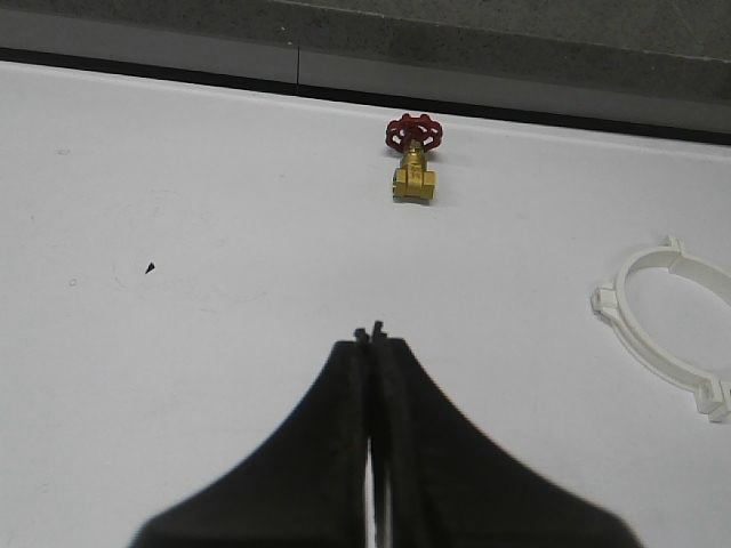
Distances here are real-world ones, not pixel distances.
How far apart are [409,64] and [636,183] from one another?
24.6cm

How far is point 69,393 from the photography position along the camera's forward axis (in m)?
0.349

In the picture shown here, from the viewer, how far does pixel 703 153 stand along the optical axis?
1.915 ft

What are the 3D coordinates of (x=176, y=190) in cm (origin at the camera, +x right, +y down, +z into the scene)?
(-15.8, -4.9, 46.7)

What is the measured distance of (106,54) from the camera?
1.811 feet

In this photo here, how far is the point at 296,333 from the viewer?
395mm

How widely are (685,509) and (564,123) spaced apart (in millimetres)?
377

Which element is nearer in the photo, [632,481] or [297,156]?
[632,481]

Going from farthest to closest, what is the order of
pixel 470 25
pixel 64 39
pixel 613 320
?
pixel 64 39
pixel 470 25
pixel 613 320

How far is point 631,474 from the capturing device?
0.358 metres

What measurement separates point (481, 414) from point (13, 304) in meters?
0.324

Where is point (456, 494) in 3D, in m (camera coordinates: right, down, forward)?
(0.010, 0.029, 0.066)

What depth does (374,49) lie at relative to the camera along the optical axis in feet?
1.720

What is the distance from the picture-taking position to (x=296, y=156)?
20.11 inches

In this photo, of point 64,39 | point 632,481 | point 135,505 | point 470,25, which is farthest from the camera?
point 64,39

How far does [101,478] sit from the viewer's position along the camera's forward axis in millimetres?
320

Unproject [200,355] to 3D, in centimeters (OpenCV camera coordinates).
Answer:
(-11.1, 7.2, 37.6)

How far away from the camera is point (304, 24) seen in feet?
1.659

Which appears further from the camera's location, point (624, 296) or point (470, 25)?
point (470, 25)

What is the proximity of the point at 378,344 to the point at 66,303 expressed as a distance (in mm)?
340

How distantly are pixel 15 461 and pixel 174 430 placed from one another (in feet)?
0.283

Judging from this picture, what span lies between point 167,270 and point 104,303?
0.048 meters

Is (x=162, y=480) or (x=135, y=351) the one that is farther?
(x=135, y=351)
